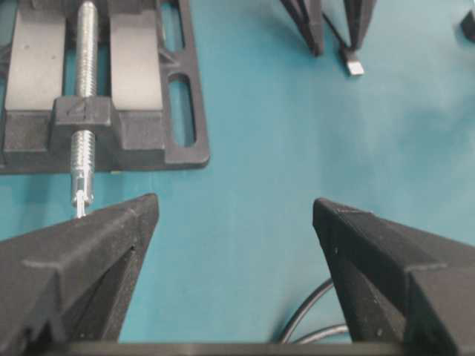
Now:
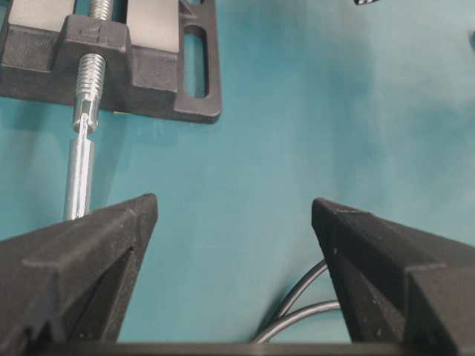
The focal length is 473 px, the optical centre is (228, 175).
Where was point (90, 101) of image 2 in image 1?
[84, 178]
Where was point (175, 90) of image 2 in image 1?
[162, 146]
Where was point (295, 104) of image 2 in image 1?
[281, 135]
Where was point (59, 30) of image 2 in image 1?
[50, 108]
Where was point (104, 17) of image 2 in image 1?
[89, 92]
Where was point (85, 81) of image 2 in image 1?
[78, 159]
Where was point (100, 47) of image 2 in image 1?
[87, 124]
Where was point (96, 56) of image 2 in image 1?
[86, 132]
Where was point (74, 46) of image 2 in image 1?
[64, 127]
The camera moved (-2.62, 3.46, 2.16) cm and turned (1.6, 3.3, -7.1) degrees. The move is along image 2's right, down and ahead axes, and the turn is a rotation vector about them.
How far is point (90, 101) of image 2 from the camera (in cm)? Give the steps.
Same point in image 1: (84, 178)
Lens distortion: small
Corrected for the turn = (84, 178) rotated by (-1.6, -3.3, 7.1) degrees = (54, 171)
Parallax in y = 171 − 101 = 70 px
Pixels from centre = 171 − 175 = -4 px
Depth = (focal length × move down − pixels from centre × move ahead) / parallax = (473 × 3.46 − (-4) × 2.16) / 70 = (1636.58 − (-8.64)) / 70 = 1645.22 / 70 = 23.5 cm
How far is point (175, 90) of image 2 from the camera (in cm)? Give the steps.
Same point in image 1: (162, 146)
Lens distortion: small
Corrected for the turn = (162, 146) rotated by (-1.6, -3.3, 7.1) degrees = (137, 149)
Parallax in y = 149 − 90 = 59 px
Pixels from centre = 149 − 175 = -26 px
Depth = (focal length × move down − pixels from centre × move ahead) / parallax = (473 × 3.46 − (-26) × 2.16) / 59 = (1636.58 − (-56.16)) / 59 = 1692.74 / 59 = 28.7 cm
